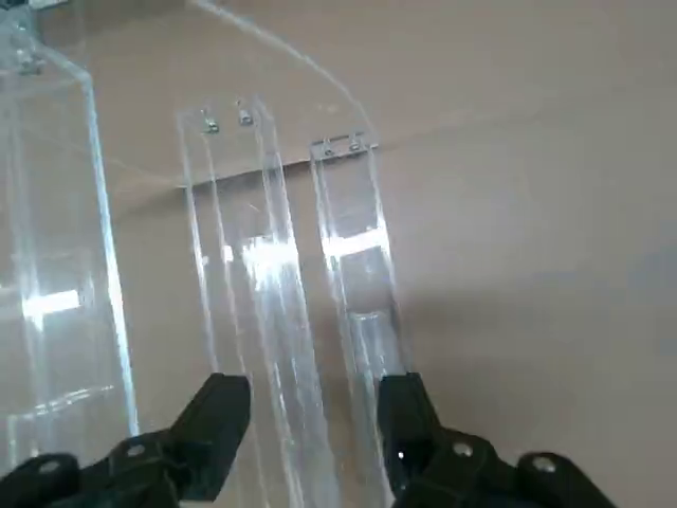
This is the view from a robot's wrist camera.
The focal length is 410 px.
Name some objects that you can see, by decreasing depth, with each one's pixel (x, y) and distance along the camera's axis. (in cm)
clear plastic box: [351, 221]; 30.8 cm
clear plastic box: [257, 326]; 30.8 cm

